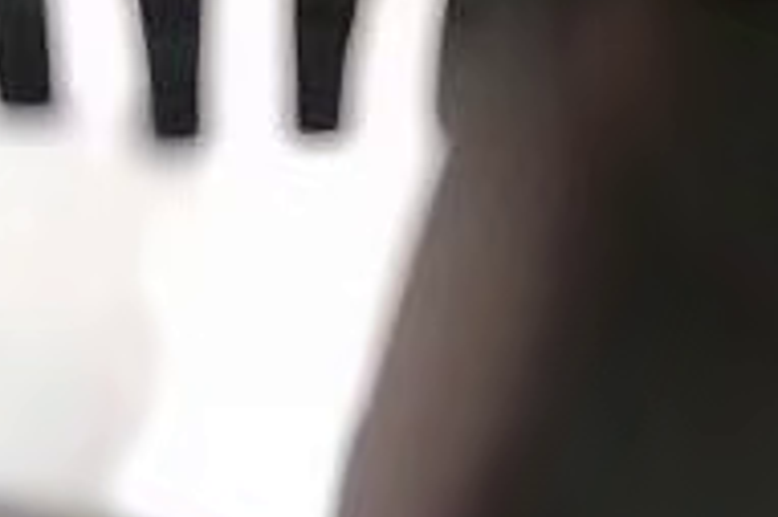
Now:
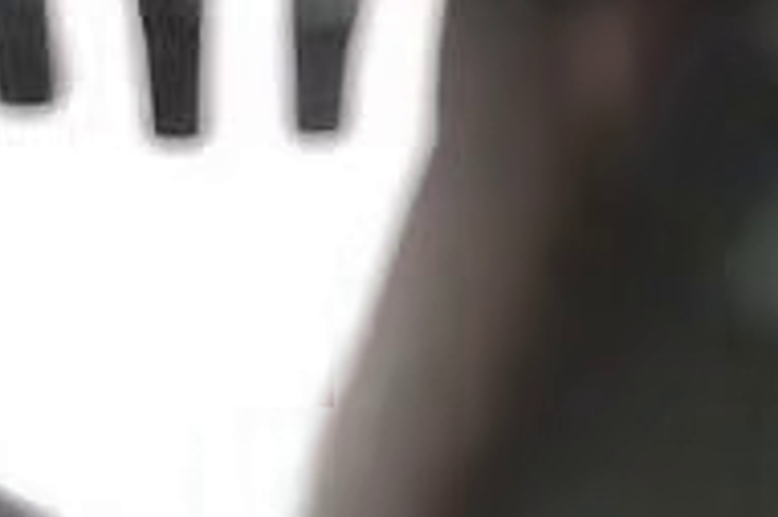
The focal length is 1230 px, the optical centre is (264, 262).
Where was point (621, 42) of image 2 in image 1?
on the gripper
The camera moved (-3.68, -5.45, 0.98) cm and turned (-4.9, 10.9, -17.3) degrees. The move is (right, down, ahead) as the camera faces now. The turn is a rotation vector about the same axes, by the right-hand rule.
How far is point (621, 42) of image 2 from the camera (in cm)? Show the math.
Same point in image 1: it moves with the camera, so can't triangulate
Estimated depth: about 5.6 cm
